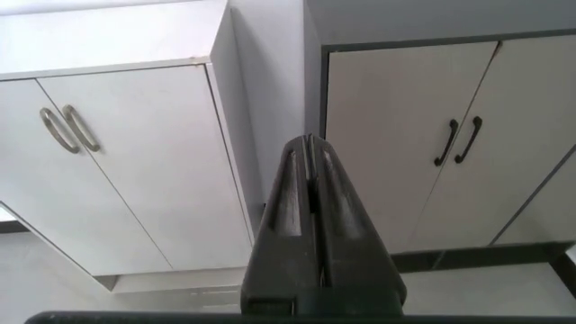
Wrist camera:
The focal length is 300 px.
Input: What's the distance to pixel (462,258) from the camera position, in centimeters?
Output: About 104.2 cm.
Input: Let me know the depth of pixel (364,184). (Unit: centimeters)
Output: About 72.8 cm.
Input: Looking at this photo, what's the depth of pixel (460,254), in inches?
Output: About 40.3 in.
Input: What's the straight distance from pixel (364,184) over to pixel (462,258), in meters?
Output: About 0.614 m.
